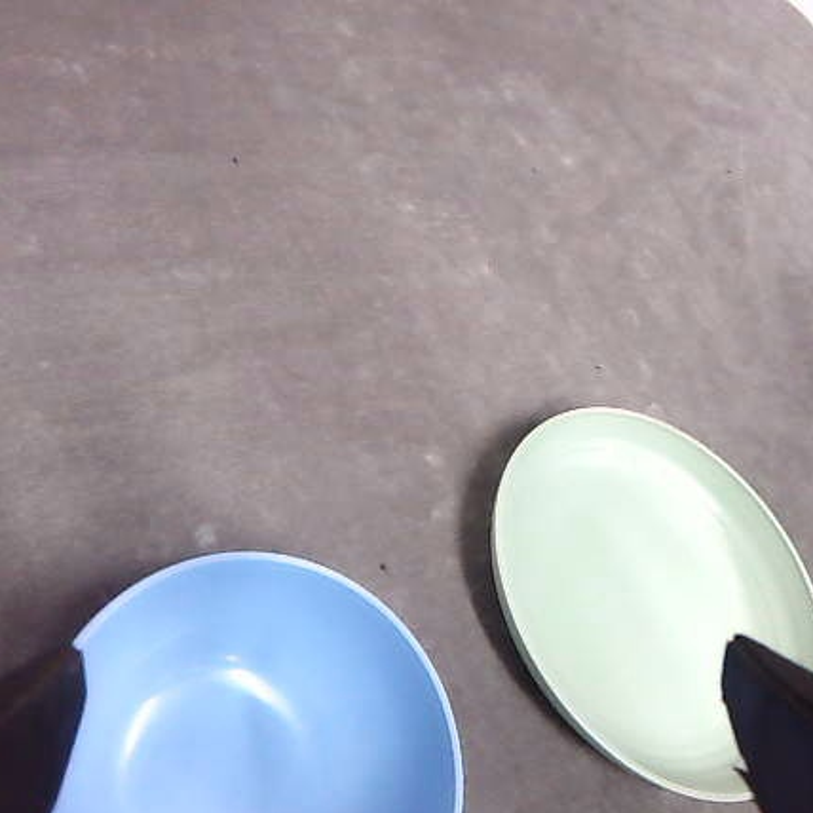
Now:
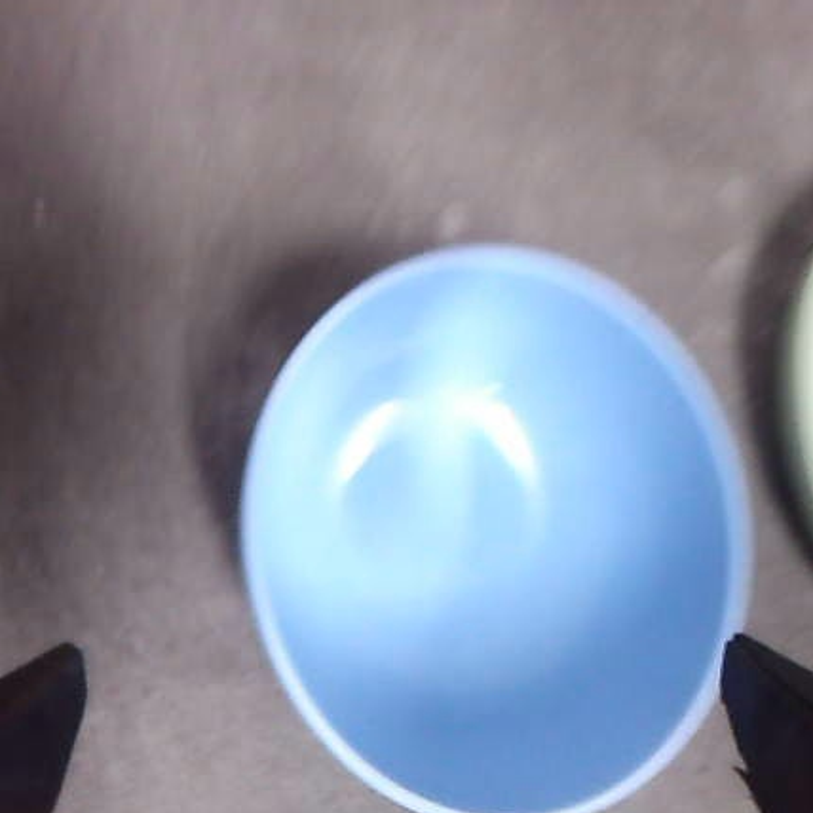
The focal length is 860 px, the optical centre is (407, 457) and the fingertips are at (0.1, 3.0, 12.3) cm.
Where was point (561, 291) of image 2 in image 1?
[290, 575]
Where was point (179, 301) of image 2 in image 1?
out of view
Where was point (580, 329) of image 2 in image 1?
[311, 601]
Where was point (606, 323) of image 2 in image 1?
[332, 595]
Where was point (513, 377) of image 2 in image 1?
[264, 648]
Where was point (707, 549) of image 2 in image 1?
[435, 766]
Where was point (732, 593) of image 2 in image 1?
[457, 800]
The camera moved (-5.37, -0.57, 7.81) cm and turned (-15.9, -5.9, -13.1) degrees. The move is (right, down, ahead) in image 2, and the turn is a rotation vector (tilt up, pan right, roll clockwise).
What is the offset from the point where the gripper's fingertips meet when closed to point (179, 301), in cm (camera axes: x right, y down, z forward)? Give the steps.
Same point in image 1: out of view, so can't triangulate
Estimated depth ≈ 23.4 cm
Right of the camera = (x − centre x) × depth / focal length = (179 − 407) × 23.4 / 860 = -6.2 cm
Down from the camera = (y − centre y) × depth / focal length = (301 − 457) × 23.4 / 860 = -4.2 cm
From the fingertips = (right, down, depth) − fingertips = (-6.2, -4.2, 23.4) − (0.1, 3.0, 12.3) = (-6.3, -7.2, 11.1) cm
Between the fingers? no
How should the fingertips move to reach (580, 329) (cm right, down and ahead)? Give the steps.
Same point in image 1: (311, 601)
Lens distortion: small
Without the rotation = (311, 601) rotated by (15.9, 5.9, 13.1) degrees = (397, 347)
Disparity in x = 397 − 580 = -183 px
Pixels from centre = 397 − 407 = -10 px
Depth = (focal length × move right − pixels from centre × move ahead) / disparity = (860 × (-5.37) − (-10) × 7.81) / (-183) = (-4618.2 − (-78.1)) / (-183) = -4540.1 / (-183) = 24.8 cm
Right of the camera = (x − centre x) × depth / focal length = (580 − 407) × 24.8 / 860 = 5.0 cm
Down from the camera = (y − centre y) × depth / focal length = (329 − 457) × 24.8 / 860 = -3.7 cm
From the fingertips = (right, down, depth) − fingertips = (5.0, -3.7, 24.8) − (0.1, 3.0, 12.3) = (4.9, -6.7, 12.5) cm
Between the fingers? no
